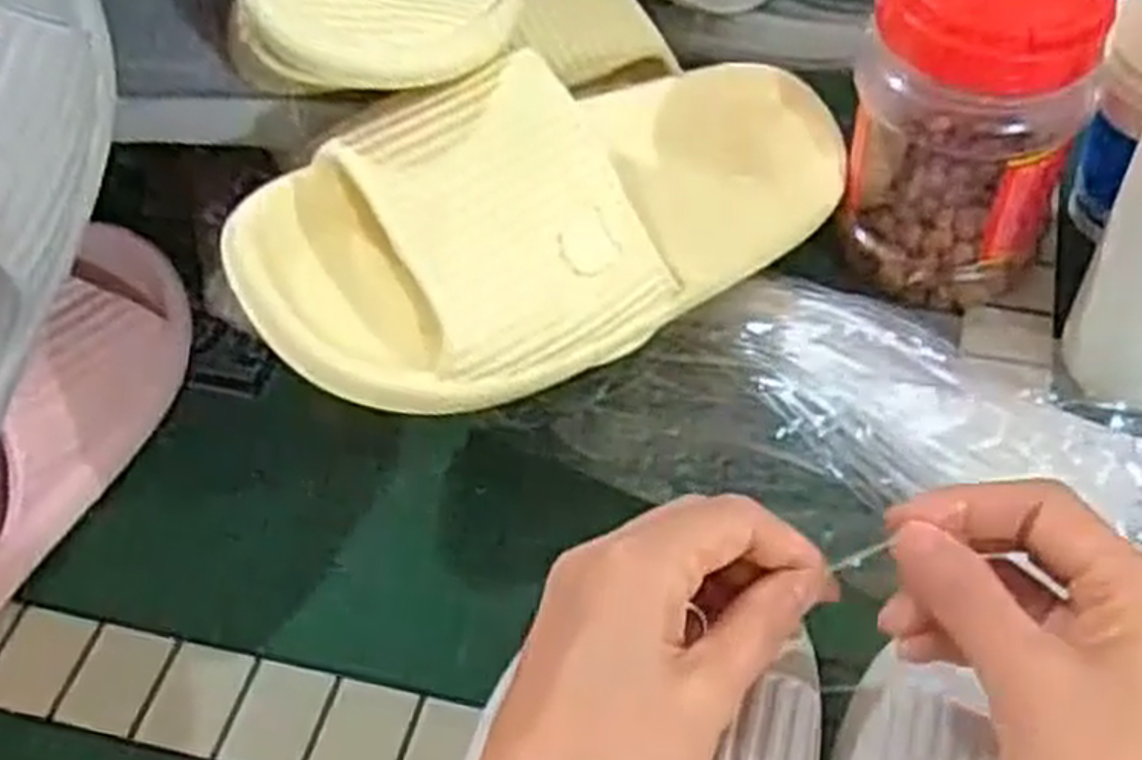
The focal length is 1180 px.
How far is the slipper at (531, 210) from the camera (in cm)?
45.4
